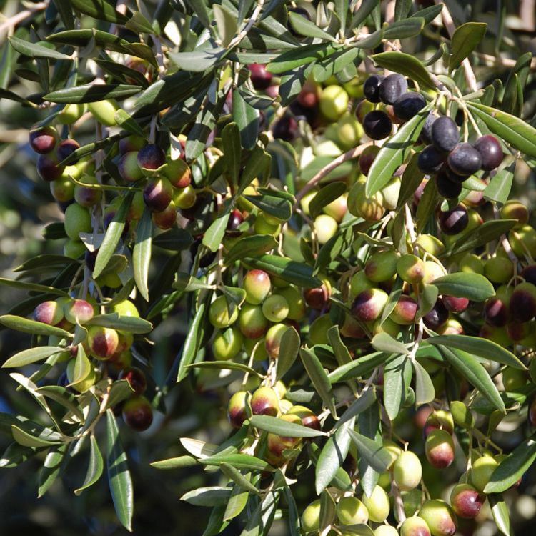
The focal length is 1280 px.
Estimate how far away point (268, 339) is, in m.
0.722
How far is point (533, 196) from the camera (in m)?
1.014
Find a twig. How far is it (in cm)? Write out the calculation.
Position in the image: (331, 169)
Edge pixels: (294, 205), (371, 141)
Apparent size = √((371 - 294)² + (205 - 141)²) = 100 px
Actual size ≈ 6.1 cm
Depth = focal length × actual size / apparent size = 1280 × 6.1 / 100 = 78.1 cm
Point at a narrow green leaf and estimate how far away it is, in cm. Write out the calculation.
Position in the image: (479, 349)
Edge pixels: (429, 337), (526, 367)
Apparent size = √((526 - 429)² + (367 - 337)²) = 102 px
Actual size ≈ 5.1 cm
Depth = focal length × actual size / apparent size = 1280 × 5.1 / 102 = 64.0 cm
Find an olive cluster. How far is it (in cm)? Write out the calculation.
Position in the image: (131, 171)
Edge pixels: (30, 145), (189, 208)
Apparent size = √((189 - 30)² + (208 - 145)²) = 171 px
Actual size ≈ 9.6 cm
Depth = focal length × actual size / apparent size = 1280 × 9.6 / 171 = 71.9 cm
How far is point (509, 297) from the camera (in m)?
0.719
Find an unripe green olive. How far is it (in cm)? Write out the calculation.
Position in the image: (365, 203)
Edge pixels: (351, 188), (380, 219)
Apparent size = √((380 - 351)² + (219 - 188)²) = 42 px
Actual size ≈ 2.4 cm
Depth = focal length × actual size / apparent size = 1280 × 2.4 / 42 = 73.1 cm
